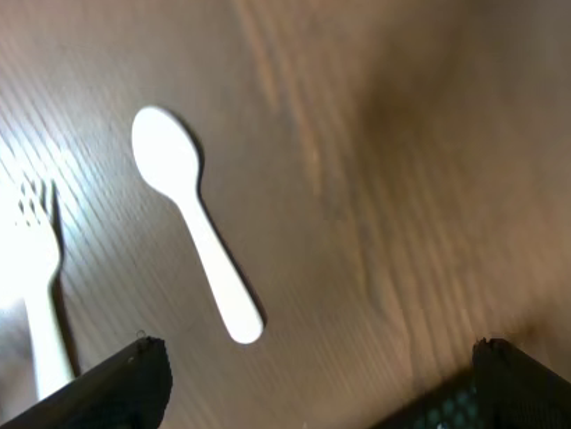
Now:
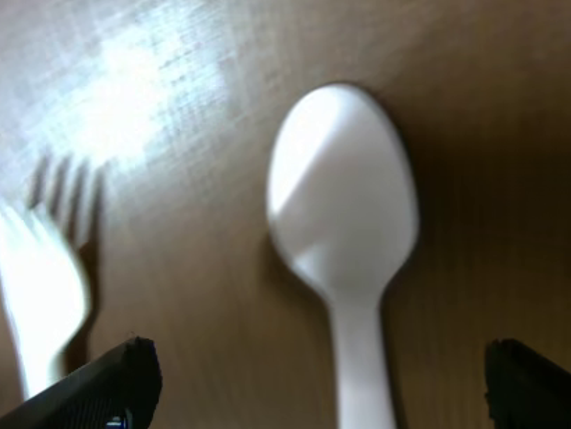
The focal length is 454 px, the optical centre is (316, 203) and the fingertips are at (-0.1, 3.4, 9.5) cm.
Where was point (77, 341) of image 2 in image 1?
[56, 281]
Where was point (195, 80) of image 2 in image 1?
[90, 124]
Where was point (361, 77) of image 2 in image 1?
[158, 101]
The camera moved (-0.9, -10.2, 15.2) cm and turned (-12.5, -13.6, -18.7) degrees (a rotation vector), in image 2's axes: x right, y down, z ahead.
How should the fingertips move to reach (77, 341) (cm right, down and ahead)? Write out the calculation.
Same point in image 1: (56, 281)
Lens distortion: small
Without the rotation = (56, 281) rotated by (12.5, 13.6, 18.7) degrees = (187, 117)
Shift in y = 117 - 341 = -224 px
Pixels from centre = 117 - 203 = -86 px
Depth = (focal length * move down - pixels from centre * move ahead) / shift = (454 * (-10.2) - (-86) * 15.2) / (-224) = (-4630.8 - (-1307.2)) / (-224) = -3323.6 / (-224) = 14.8 cm
Right of the camera = (x - centre x) * depth / focal length = (77 - 316) * 14.8 / 454 = -7.8 cm
Down from the camera = (y - centre y) * depth / focal length = (341 - 203) * 14.8 / 454 = 4.5 cm
From the fingertips = (right, down, depth) - fingertips = (-7.8, 4.5, 14.8) - (-0.1, 3.4, 9.5) = (-7.7, 1.1, 5.3) cm
Between the fingers? no
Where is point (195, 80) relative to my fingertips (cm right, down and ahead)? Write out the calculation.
Same point in image 1: (90, 124)
Lens distortion: small
Without the rotation = (90, 124) rotated by (12.5, 13.6, 18.7) degrees = (251, -25)
Shift in y = -25 - 80 = -105 px
Pixels from centre = -25 - 203 = -228 px
Depth = (focal length * move down - pixels from centre * move ahead) / shift = (454 * (-10.2) - (-228) * 15.2) / (-105) = (-4630.8 - (-3465.6)) / (-105) = -1165.2 / (-105) = 11.1 cm
Right of the camera = (x - centre x) * depth / focal length = (195 - 316) * 11.1 / 454 = -3.0 cm
Down from the camera = (y - centre y) * depth / focal length = (80 - 203) * 11.1 / 454 = -3.0 cm
From the fingertips = (right, down, depth) - fingertips = (-3.0, -3.0, 11.1) - (-0.1, 3.4, 9.5) = (-2.9, -6.4, 1.6) cm
Between the fingers? no
